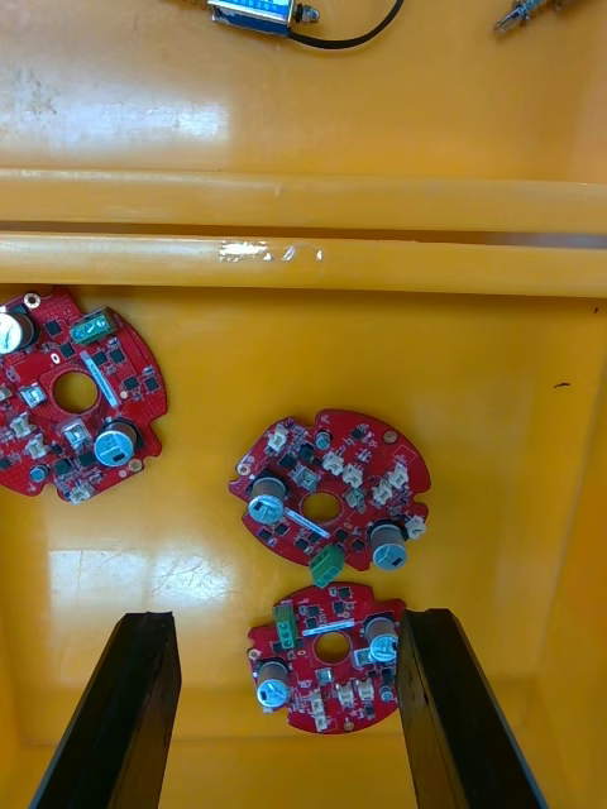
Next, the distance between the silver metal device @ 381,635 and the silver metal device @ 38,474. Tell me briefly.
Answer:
18.3 cm
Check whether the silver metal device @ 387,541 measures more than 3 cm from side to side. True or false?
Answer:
False.
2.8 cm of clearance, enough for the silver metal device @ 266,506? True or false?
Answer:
True.
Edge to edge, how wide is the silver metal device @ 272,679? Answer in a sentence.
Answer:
My estimate is 1.6 cm.
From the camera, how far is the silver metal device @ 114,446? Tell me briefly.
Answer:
20.9 cm, roughly.
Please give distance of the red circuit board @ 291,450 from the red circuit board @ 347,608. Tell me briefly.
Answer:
Close to 10.0 cm.
